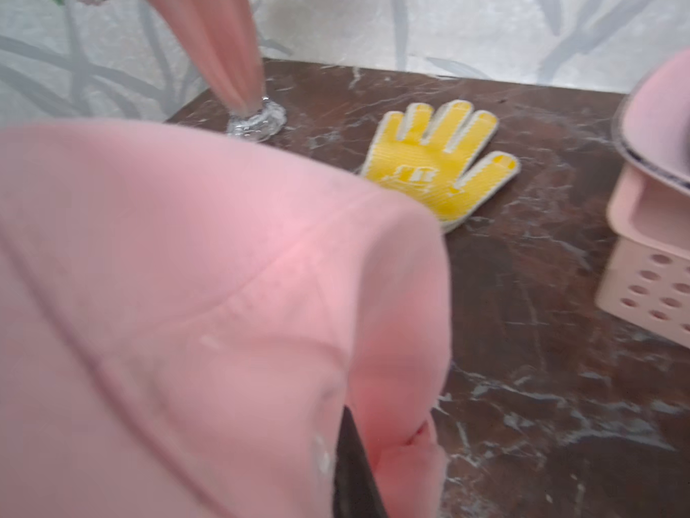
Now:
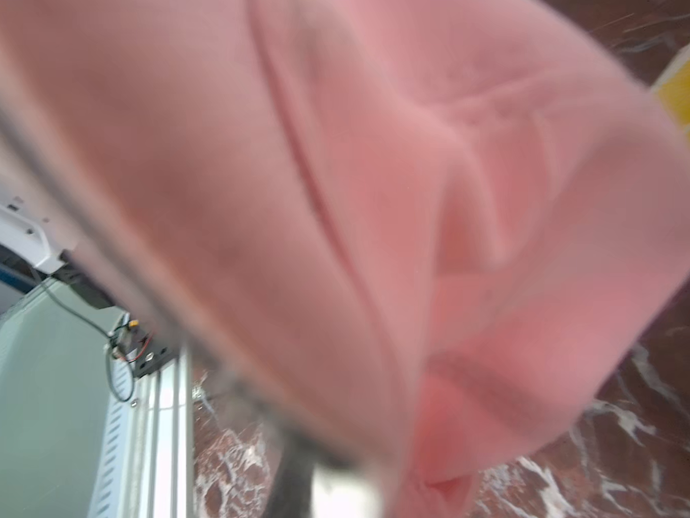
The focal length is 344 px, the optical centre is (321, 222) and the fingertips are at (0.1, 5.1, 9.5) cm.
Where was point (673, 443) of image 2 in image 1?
[463, 399]
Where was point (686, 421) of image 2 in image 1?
[464, 377]
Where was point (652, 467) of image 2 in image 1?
[459, 429]
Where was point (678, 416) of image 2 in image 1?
[460, 376]
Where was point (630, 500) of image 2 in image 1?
[456, 467]
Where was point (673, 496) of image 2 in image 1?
[477, 444]
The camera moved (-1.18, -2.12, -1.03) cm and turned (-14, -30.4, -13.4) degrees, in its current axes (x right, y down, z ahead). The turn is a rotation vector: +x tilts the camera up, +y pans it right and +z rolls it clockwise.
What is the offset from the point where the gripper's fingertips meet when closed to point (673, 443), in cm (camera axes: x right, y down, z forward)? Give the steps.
In image 1: (463, 399)
Lens distortion: small, but non-square pixels can throw off triangulation
Depth ≈ 19.1 cm
Right of the camera ≈ 19.7 cm
Down from the camera ≈ 11.4 cm
From the fingertips = (right, down, depth) - fingertips = (19.7, 11.4, 19.1) - (0.1, 5.1, 9.5) = (19.6, 6.3, 9.6) cm
Is that point where the fingertips would close? no
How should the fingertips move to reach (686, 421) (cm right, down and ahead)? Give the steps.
In image 1: (464, 377)
Lens distortion: small, but non-square pixels can throw off triangulation
Depth ≈ 19.3 cm
Right of the camera ≈ 20.6 cm
Down from the camera ≈ 10.4 cm
From the fingertips = (right, down, depth) - fingertips = (20.6, 10.4, 19.3) - (0.1, 5.1, 9.5) = (20.5, 5.3, 9.8) cm
Is that point where the fingertips would close? no
